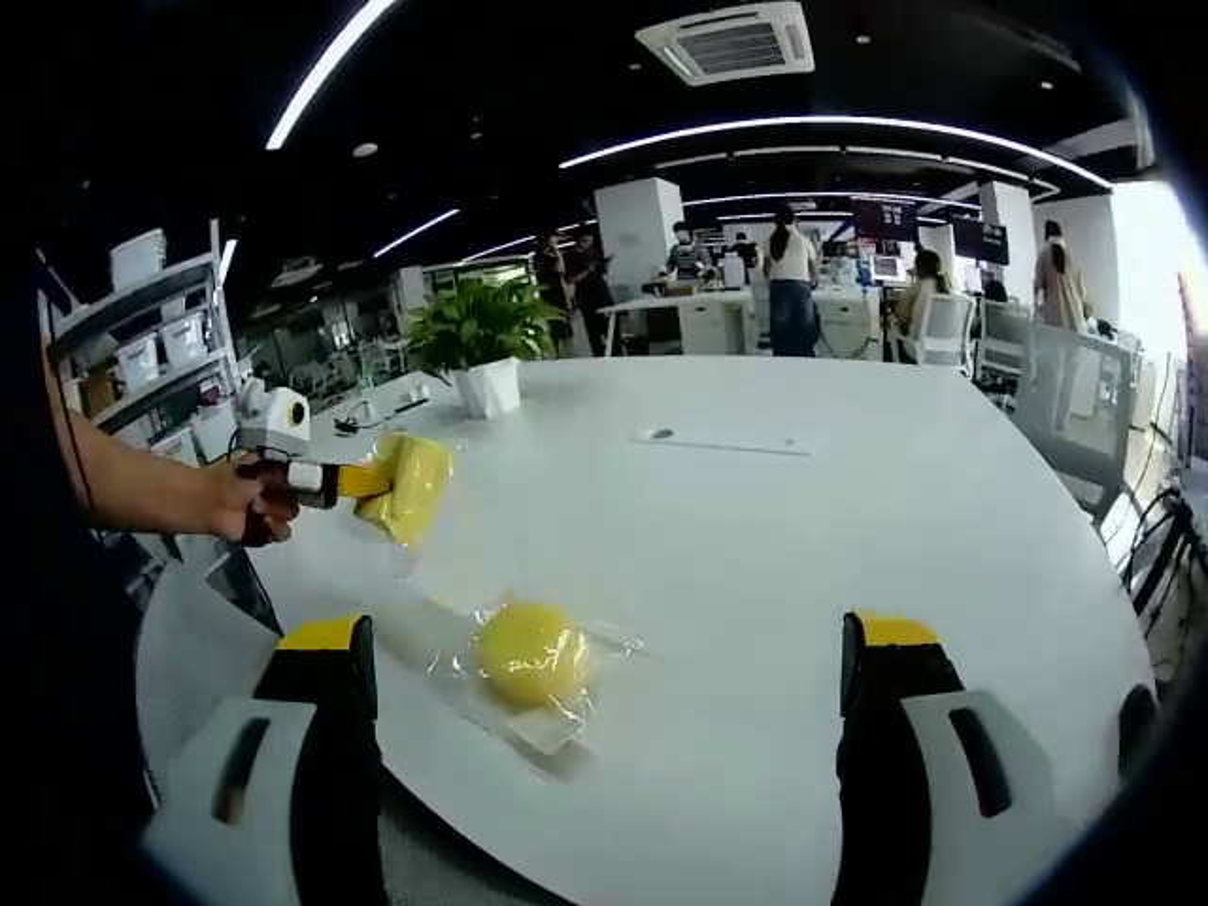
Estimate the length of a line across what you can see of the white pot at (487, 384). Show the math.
True span ≈ 14.1 cm
Edges: (460, 398), (517, 384)
Apparent span = √((517 - 460)² + (398 - 384)²) = 59 px
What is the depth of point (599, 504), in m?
0.508
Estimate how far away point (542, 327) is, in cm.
89.4
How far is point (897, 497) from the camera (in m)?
0.402
